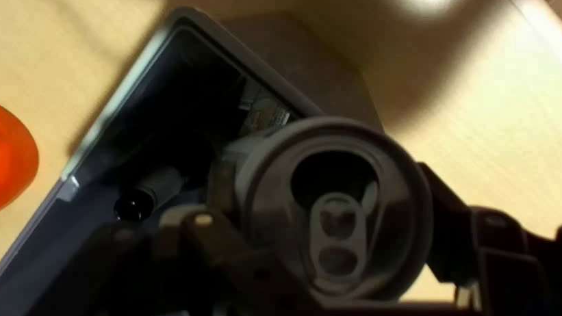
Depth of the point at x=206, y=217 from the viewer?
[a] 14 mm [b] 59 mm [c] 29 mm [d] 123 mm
[d]
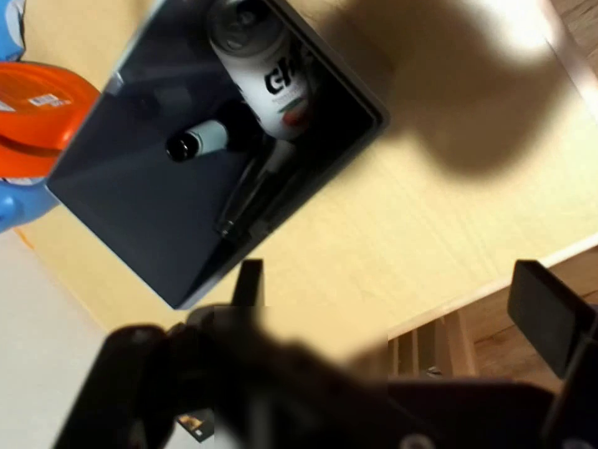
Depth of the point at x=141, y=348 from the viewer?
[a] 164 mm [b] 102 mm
[b]
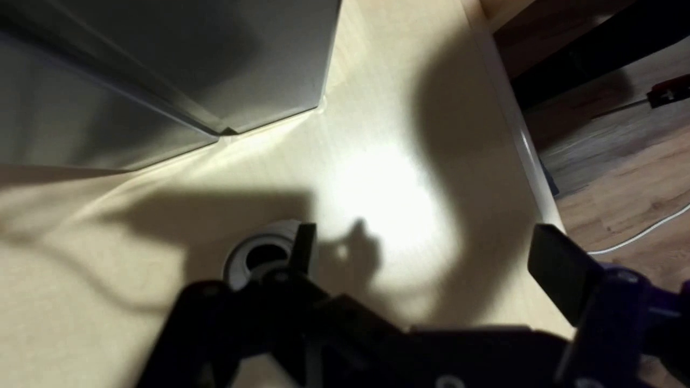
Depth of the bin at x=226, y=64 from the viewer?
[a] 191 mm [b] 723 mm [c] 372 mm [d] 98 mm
[a]
